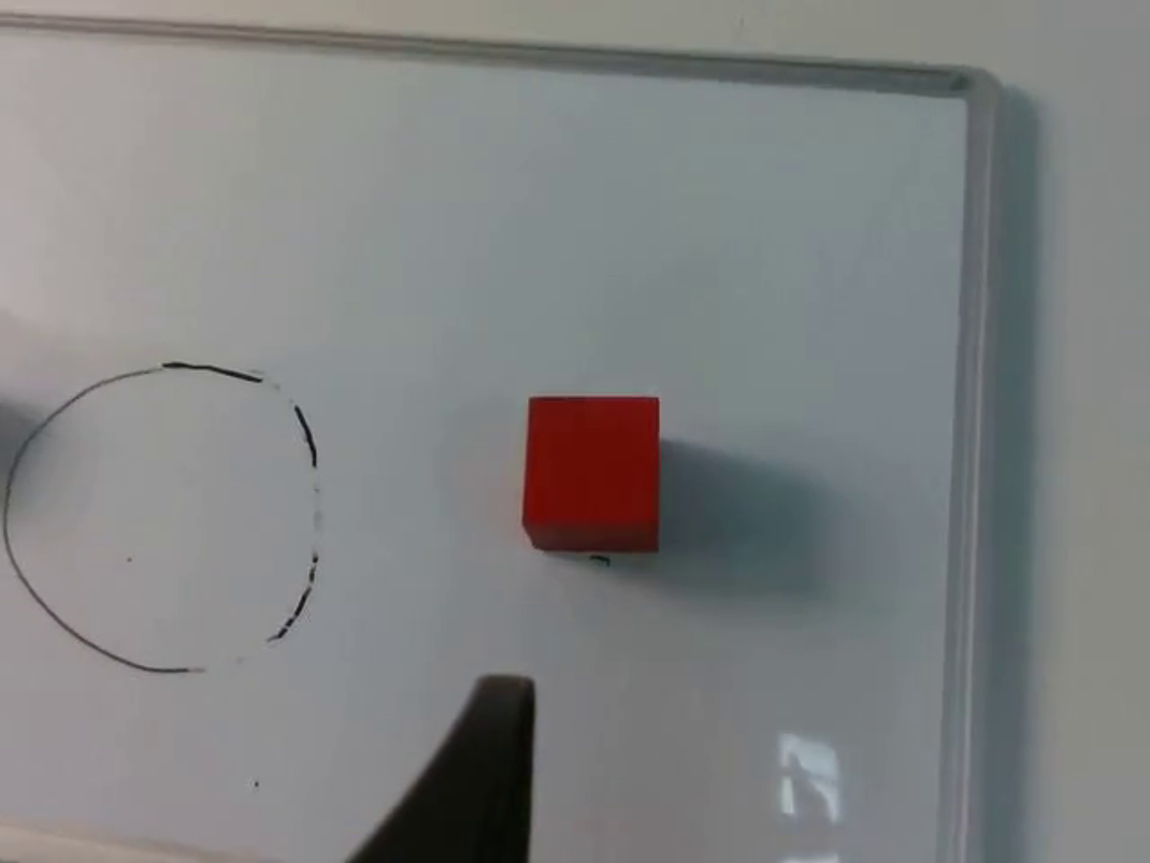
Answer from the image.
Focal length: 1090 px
If the hand-drawn black circle were stacked directly on top of the red cube located at [593, 444], which way would the hand-drawn black circle have to shift sideways in the image: left or right?

right

Ignoring the half of the frame that the hand-drawn black circle is in, which half remains to look at, left or right?

right

